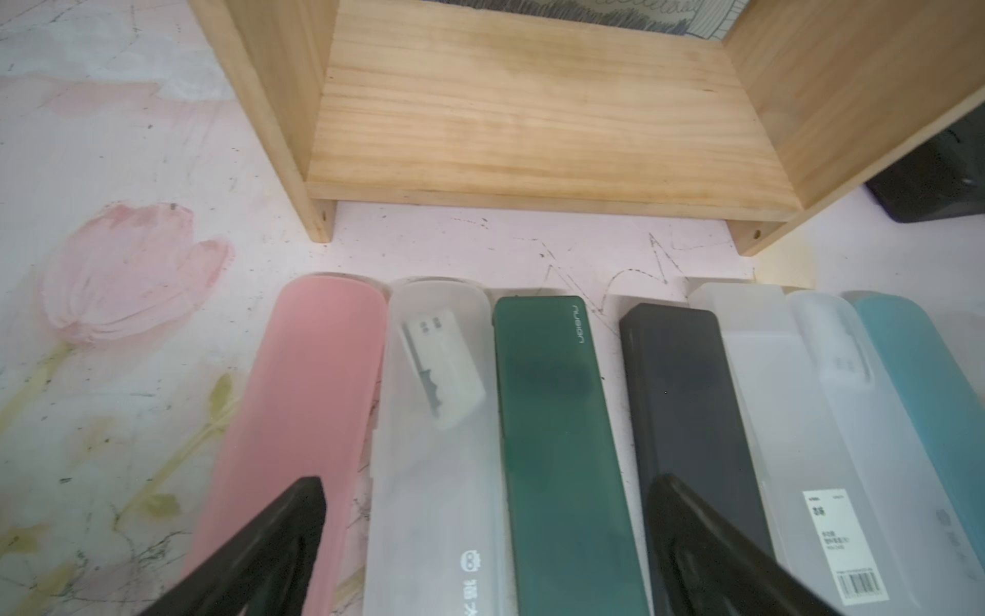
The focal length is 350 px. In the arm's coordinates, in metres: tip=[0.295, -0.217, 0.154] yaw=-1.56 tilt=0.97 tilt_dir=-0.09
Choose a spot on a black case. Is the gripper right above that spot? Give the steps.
Black case: pixel (689, 435)
Going straight down, the gripper lands at: (454, 496)
Offset right in the image ~ 0.154 m
Offset up in the image ~ 0.033 m
Image right, in the arm's axes = (cos(yaw), sin(yaw)) = (cos(-1.56), sin(-1.56)) = (0.011, -1.000)
Image up, in the arm's axes = (-sin(yaw), cos(yaw)) = (1.000, 0.011)
Move = offset right * image right + offset up * image up = 0.154 * (0.011, -1.000) + 0.033 * (1.000, 0.011) = (0.035, -0.154) m
Goal = tip + move = (0.295, -0.217) + (0.035, -0.154) = (0.330, -0.371) m
Length of the move = sqrt(0.035**2 + (-0.154)**2) = 0.158 m
Lined up (within 0.02 m)? 0.158 >= 0.02, so no
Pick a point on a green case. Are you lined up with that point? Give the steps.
Green case: pixel (579, 576)
Going straight down, the gripper lands at: (454, 496)
Offset right in the image ~ 0.070 m
Offset up in the image ~ -0.037 m
Image right, in the arm's axes = (cos(yaw), sin(yaw)) = (cos(-1.56), sin(-1.56)) = (0.011, -1.000)
Image up, in the arm's axes = (-sin(yaw), cos(yaw)) = (1.000, 0.011)
Move = offset right * image right + offset up * image up = 0.070 * (0.011, -1.000) + (-0.037) * (1.000, 0.011) = (-0.036, -0.070) m
Goal = tip + move = (0.295, -0.217) + (-0.036, -0.070) = (0.259, -0.287) m
Length of the move = sqrt((-0.036)**2 + (-0.070)**2) = 0.079 m
Lined up (within 0.02 m)? 0.079 >= 0.02, so no
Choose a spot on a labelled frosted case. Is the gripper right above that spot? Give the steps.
Labelled frosted case: pixel (436, 559)
Going straight down, the gripper lands at: (454, 496)
Offset right in the image ~ -0.009 m
Offset up in the image ~ -0.031 m
Image right, in the arm's axes = (cos(yaw), sin(yaw)) = (cos(-1.56), sin(-1.56)) = (0.011, -1.000)
Image up, in the arm's axes = (-sin(yaw), cos(yaw)) = (1.000, 0.011)
Move = offset right * image right + offset up * image up = -0.009 * (0.011, -1.000) + (-0.031) * (1.000, 0.011) = (-0.031, 0.009) m
Goal = tip + move = (0.295, -0.217) + (-0.031, 0.009) = (0.264, -0.208) m
Length of the move = sqrt((-0.031)**2 + 0.009**2) = 0.032 m
Lined up (within 0.02 m)? 0.032 >= 0.02, so no
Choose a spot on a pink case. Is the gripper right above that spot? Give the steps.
Pink case: pixel (295, 432)
Going straight down, the gripper lands at: (454, 496)
Offset right in the image ~ -0.096 m
Offset up in the image ~ 0.030 m
Image right, in the arm's axes = (cos(yaw), sin(yaw)) = (cos(-1.56), sin(-1.56)) = (0.011, -1.000)
Image up, in the arm's axes = (-sin(yaw), cos(yaw)) = (1.000, 0.011)
Move = offset right * image right + offset up * image up = -0.096 * (0.011, -1.000) + 0.030 * (1.000, 0.011) = (0.029, 0.096) m
Goal = tip + move = (0.295, -0.217) + (0.029, 0.096) = (0.324, -0.121) m
Length of the move = sqrt(0.029**2 + 0.096**2) = 0.100 m
Lined up (within 0.02 m)? 0.100 >= 0.02, so no
